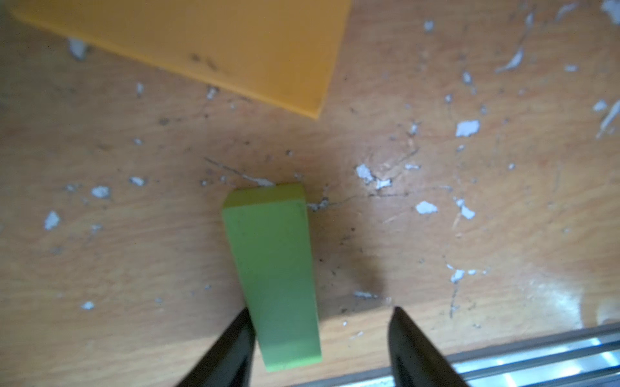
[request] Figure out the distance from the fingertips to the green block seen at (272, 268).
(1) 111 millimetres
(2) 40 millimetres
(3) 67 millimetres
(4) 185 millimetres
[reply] (2) 40 millimetres
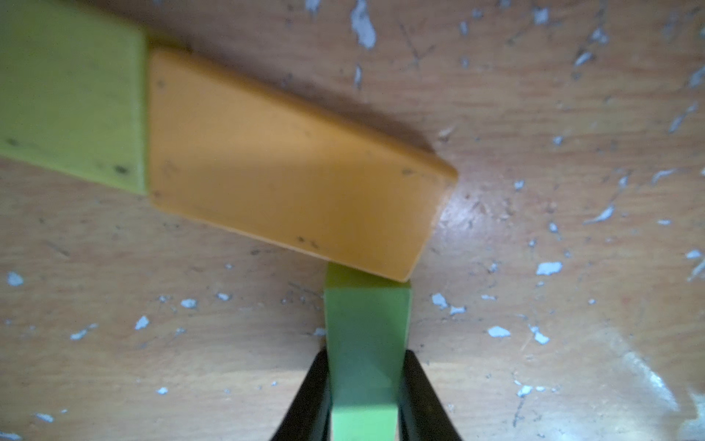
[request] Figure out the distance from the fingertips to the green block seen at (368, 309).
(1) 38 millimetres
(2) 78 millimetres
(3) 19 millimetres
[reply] (1) 38 millimetres
